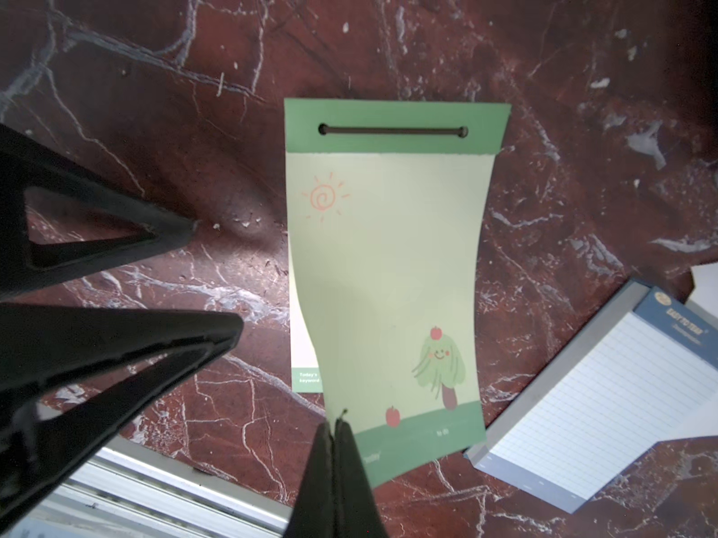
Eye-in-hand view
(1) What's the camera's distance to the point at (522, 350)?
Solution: approximately 19.7 centimetres
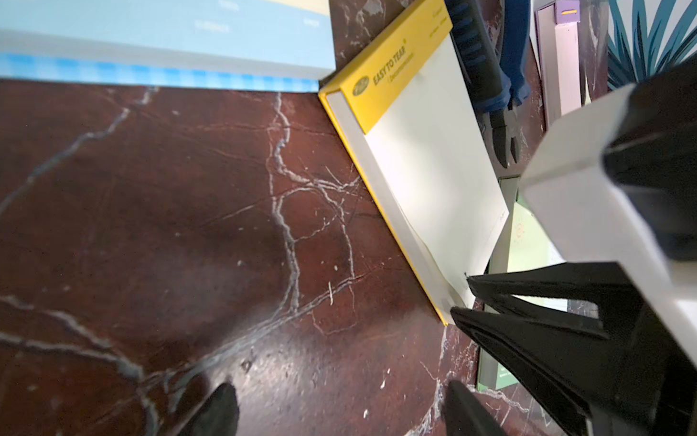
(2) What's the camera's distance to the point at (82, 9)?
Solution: approximately 6.6 centimetres
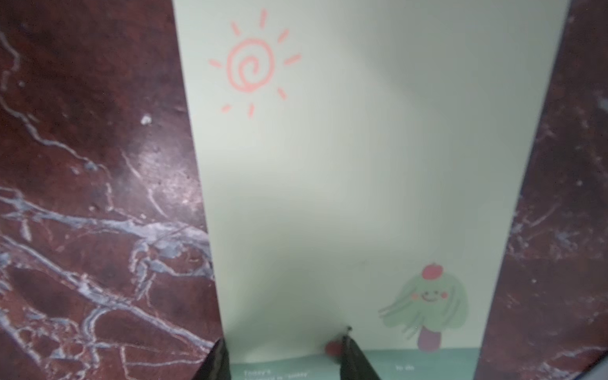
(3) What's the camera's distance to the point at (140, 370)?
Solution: approximately 10.6 centimetres
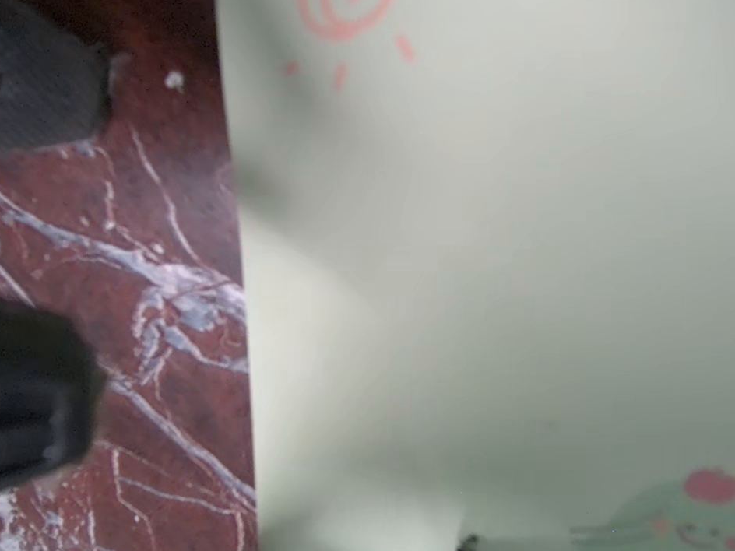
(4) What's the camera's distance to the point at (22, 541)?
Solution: approximately 15.7 centimetres
